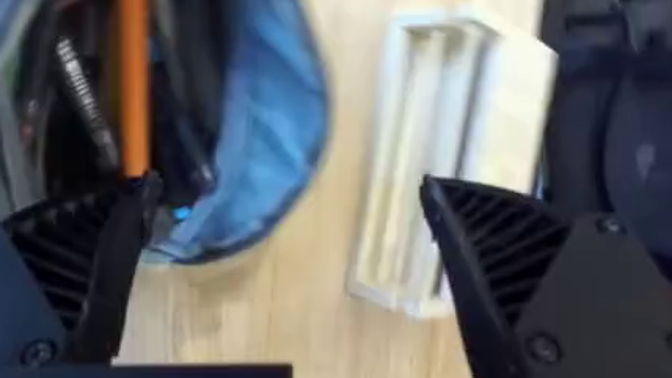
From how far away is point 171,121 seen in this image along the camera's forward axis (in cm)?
24.1

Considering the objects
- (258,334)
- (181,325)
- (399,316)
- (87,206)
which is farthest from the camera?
(399,316)

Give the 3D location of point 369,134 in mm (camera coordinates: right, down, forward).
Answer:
(22, -36, 380)

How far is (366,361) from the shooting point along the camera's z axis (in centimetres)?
41.1

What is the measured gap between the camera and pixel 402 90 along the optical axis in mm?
379

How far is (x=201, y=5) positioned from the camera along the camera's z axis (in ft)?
0.773

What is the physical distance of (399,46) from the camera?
1.224 feet

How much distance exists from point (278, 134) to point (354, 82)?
13.7cm

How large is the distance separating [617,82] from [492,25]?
902 millimetres

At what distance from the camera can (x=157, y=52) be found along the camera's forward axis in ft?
0.758

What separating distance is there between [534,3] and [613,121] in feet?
2.395

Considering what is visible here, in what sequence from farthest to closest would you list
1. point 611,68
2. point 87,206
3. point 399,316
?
point 611,68
point 399,316
point 87,206

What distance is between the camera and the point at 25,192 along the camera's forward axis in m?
0.220

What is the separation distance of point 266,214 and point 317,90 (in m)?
0.063

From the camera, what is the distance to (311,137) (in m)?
0.234

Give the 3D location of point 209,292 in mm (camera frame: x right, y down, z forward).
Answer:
(-70, 57, 317)

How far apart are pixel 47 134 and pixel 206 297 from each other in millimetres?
133

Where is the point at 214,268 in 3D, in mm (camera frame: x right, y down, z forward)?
(-68, 44, 317)

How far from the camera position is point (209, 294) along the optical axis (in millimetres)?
317

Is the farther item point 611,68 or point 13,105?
point 611,68

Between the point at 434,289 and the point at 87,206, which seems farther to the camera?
the point at 434,289

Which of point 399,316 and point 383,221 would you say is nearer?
point 383,221

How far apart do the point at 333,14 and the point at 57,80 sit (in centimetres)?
18.0
